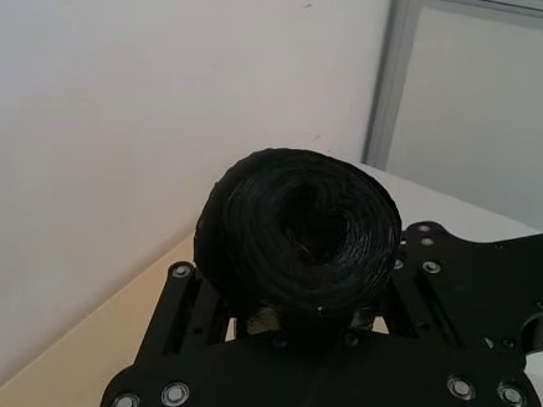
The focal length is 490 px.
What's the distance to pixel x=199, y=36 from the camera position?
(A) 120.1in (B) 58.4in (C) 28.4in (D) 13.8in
(D) 13.8in
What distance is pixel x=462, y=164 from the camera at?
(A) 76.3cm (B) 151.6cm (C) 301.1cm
(A) 76.3cm
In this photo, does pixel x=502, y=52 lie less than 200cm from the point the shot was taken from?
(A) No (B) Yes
(B) Yes
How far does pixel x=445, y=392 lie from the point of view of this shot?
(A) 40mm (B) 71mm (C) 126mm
(C) 126mm
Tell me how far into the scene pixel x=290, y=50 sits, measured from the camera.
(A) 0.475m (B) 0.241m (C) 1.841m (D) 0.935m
(A) 0.475m
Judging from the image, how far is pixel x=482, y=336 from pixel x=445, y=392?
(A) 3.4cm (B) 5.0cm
(B) 5.0cm
